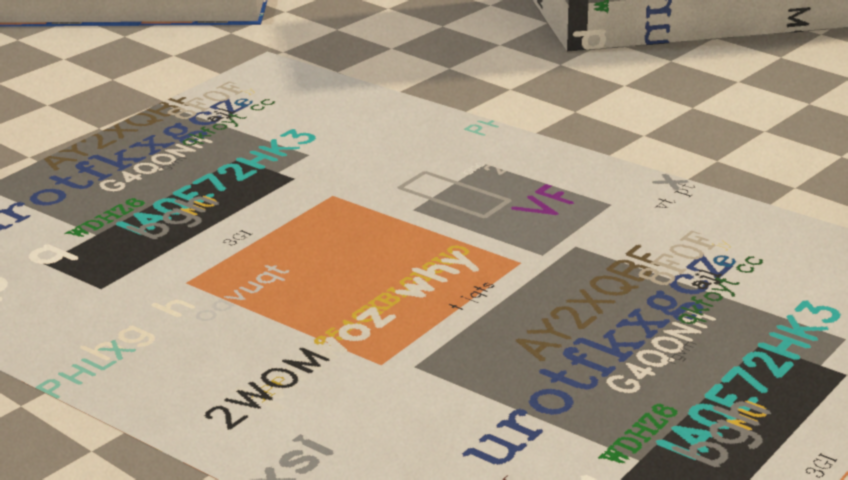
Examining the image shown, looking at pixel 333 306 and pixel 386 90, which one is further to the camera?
pixel 386 90

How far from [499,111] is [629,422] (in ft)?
0.635

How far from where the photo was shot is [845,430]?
0.420 m

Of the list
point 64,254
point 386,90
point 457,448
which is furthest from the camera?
point 386,90

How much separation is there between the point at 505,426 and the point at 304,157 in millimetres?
169

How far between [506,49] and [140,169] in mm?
163

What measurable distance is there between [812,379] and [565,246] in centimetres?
9.6

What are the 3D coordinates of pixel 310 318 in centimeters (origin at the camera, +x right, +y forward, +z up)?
(-3.3, 47.1, -2.3)

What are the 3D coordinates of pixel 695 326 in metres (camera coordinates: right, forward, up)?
(0.077, 0.464, -0.025)

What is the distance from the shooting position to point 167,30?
0.663 metres

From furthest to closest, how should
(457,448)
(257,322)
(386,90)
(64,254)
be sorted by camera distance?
(386,90), (64,254), (257,322), (457,448)

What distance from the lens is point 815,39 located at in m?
0.646

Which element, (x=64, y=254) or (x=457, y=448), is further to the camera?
(x=64, y=254)

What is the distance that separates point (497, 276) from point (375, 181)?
0.241ft

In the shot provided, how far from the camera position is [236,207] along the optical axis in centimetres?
53.0

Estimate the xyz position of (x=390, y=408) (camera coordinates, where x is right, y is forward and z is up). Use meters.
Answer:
(-0.009, 0.432, -0.045)

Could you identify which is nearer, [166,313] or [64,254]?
[166,313]

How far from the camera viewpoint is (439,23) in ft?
2.185

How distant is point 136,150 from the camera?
56.8cm

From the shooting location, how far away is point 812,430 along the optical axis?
0.421 m

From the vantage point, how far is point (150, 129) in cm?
58.2

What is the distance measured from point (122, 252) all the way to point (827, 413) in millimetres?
218

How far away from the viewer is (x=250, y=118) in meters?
0.589
